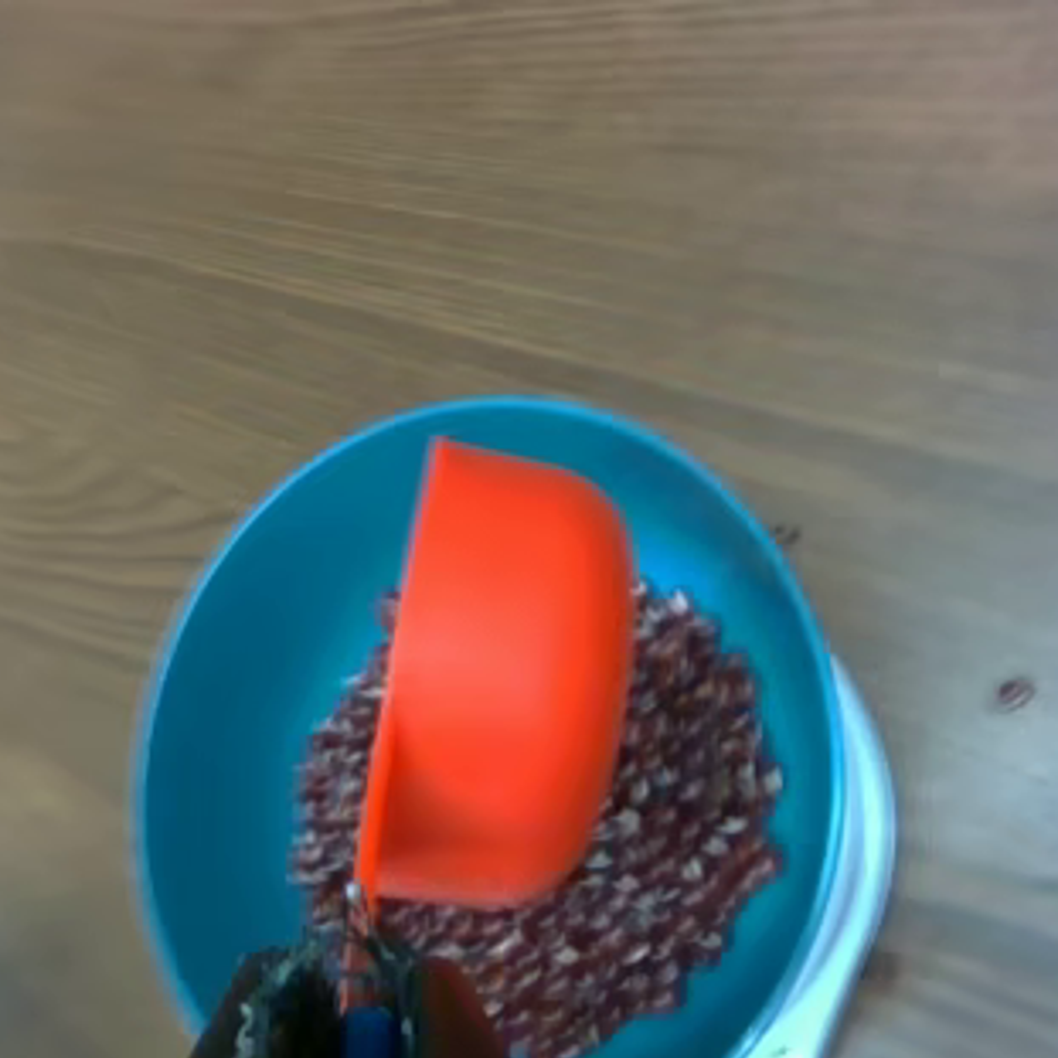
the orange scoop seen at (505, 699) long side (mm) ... 56
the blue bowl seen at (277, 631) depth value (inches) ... 12
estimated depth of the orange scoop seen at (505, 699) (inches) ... 5
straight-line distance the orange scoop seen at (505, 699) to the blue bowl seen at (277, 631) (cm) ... 18
